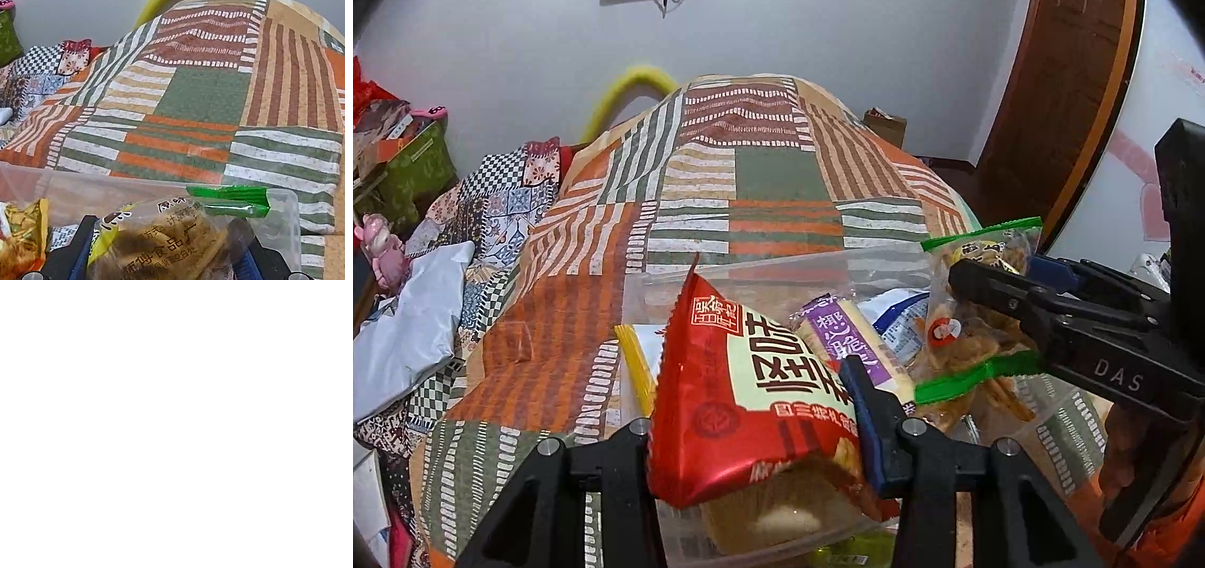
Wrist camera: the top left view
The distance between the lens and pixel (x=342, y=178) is 27 centimeters.
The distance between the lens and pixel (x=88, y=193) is 22 centimeters.
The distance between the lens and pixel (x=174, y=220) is 10 centimeters.
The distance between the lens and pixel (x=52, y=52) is 91 centimeters.
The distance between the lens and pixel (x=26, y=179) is 24 centimeters.
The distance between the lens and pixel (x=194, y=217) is 10 centimeters.
